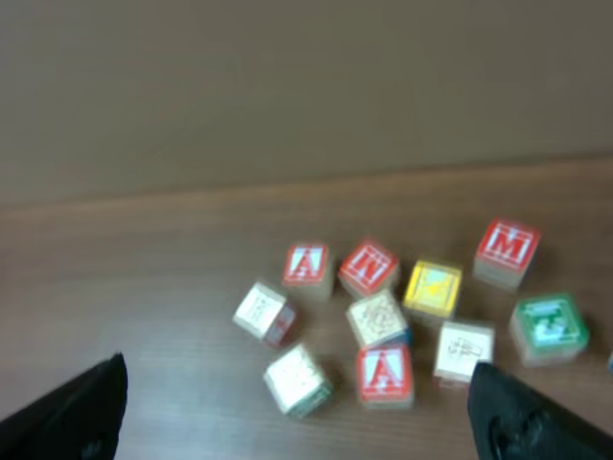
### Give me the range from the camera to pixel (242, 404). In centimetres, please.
30.2

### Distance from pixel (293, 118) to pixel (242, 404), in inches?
8.7

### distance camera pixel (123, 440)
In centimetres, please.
31.2

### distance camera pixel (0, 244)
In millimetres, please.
480

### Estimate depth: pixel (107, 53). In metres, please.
0.292

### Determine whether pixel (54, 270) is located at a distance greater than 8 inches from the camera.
Yes

